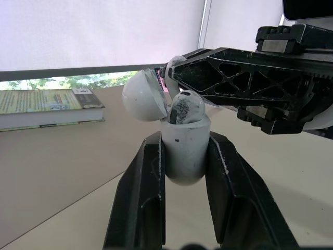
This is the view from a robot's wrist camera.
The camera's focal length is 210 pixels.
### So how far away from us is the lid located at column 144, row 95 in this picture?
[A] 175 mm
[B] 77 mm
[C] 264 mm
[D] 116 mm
B

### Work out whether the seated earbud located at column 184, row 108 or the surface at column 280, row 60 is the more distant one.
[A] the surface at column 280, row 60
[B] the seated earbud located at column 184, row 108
A

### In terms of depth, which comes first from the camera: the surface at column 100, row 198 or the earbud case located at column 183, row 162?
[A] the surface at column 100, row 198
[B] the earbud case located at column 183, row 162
B

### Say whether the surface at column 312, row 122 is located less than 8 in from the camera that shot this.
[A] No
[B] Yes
B

